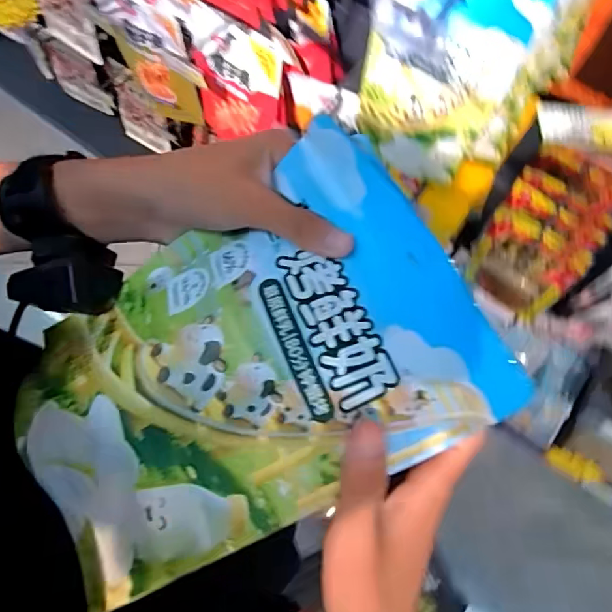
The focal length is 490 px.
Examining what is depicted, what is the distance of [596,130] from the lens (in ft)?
1.161

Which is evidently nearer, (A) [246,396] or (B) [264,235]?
(A) [246,396]

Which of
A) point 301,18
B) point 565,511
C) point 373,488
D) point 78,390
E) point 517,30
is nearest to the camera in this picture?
point 373,488

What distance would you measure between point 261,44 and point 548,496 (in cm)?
132.3

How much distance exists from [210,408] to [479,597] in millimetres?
1355

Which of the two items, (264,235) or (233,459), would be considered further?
(264,235)

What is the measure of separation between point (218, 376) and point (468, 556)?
135.6cm

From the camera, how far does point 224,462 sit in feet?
0.831

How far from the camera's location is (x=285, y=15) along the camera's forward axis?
0.831m

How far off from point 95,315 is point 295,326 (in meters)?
0.137

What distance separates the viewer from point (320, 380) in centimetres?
24.4

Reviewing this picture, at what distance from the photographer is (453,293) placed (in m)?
0.236

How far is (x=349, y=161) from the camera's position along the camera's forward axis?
247 mm

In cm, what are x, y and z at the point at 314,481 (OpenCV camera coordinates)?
(0.6, 8.3, 24.6)

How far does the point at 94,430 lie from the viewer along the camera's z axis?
0.866 feet

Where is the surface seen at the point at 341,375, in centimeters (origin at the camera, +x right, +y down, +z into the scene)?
(1.8, 3.3, 24.2)

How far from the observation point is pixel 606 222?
26.79 inches

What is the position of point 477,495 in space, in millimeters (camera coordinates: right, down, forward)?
(491, 531, 1396)

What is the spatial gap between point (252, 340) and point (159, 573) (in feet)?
0.389

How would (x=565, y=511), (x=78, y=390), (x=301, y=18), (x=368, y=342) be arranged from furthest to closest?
(x=565, y=511) > (x=301, y=18) > (x=78, y=390) > (x=368, y=342)

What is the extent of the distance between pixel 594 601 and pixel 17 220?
1473mm

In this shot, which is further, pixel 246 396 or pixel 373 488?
pixel 246 396

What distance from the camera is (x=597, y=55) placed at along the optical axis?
620 mm
